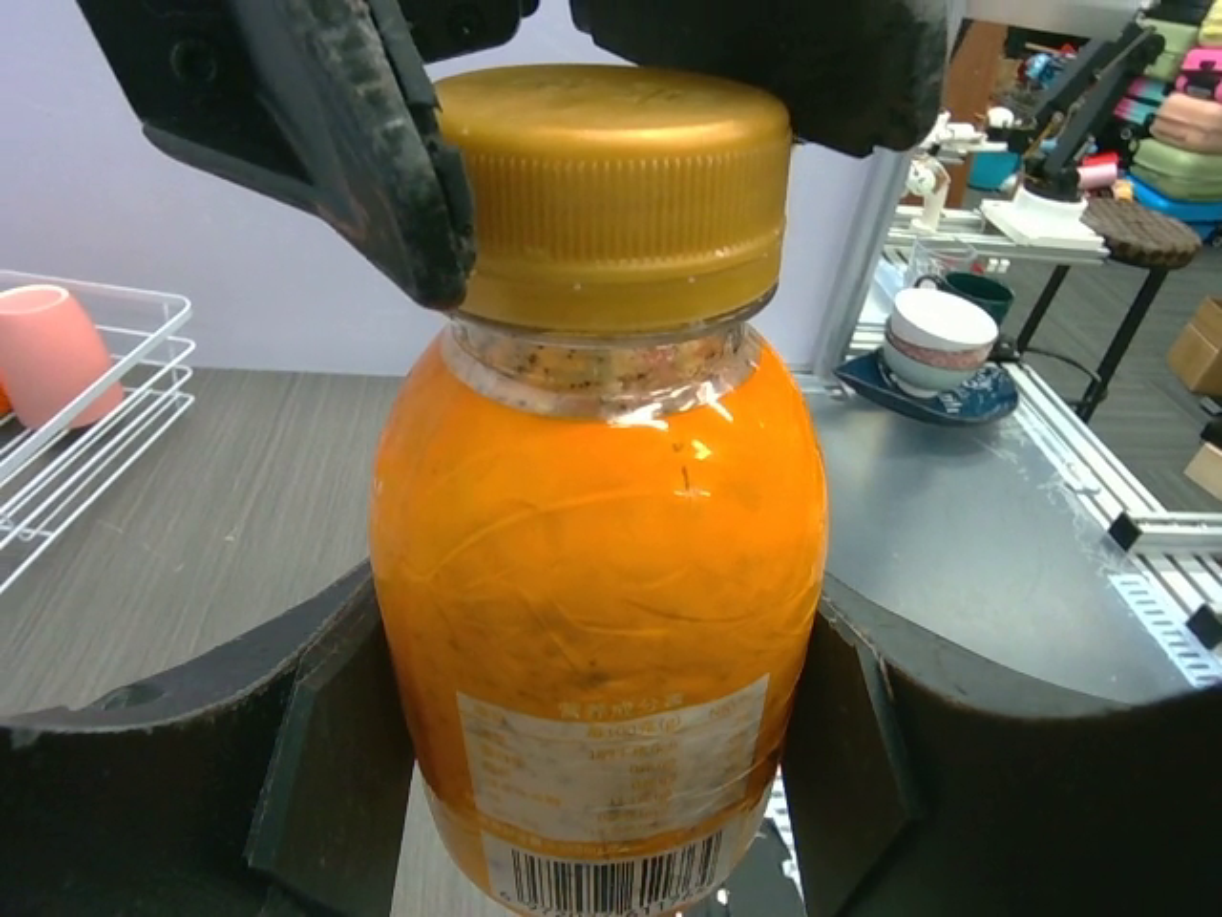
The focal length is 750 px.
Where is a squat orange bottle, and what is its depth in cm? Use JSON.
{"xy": [600, 530], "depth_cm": 7.9}
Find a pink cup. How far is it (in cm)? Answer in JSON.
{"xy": [52, 348], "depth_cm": 60.9}
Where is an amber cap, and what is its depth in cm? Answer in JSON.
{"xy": [631, 182], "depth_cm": 6.7}
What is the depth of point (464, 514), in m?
0.082
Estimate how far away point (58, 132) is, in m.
0.671
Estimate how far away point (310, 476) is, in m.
0.666
